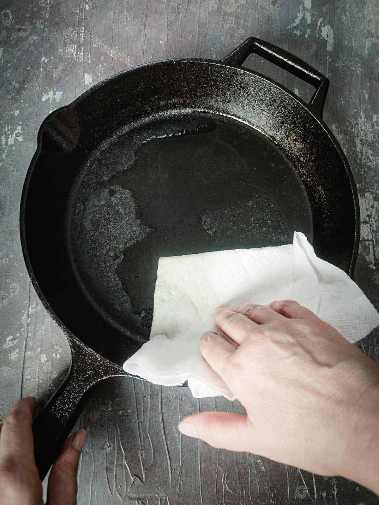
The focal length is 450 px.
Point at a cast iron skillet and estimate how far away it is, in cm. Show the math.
Location: (169, 198)
Edges: (35, 422), (320, 74)
Span in the image = √((320 − 35)² + (422 − 74)²) = 450 px
Real span ≈ 43.3 cm
Depth = focal length × real span ÷ span in the image = 450 × 43.3 ÷ 450 = 43.3 cm
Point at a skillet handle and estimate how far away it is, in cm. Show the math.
Location: (68, 404)
Edges: (40, 478), (94, 352)
Span in the image = √((94 − 40)² + (478 − 352)²) = 137 px
Real span ≈ 10.5 cm
Depth = focal length × real span ÷ span in the image = 450 × 10.5 ÷ 137 = 34.5 cm
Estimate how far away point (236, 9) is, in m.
0.484
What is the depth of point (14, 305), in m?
0.434
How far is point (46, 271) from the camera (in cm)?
42.1
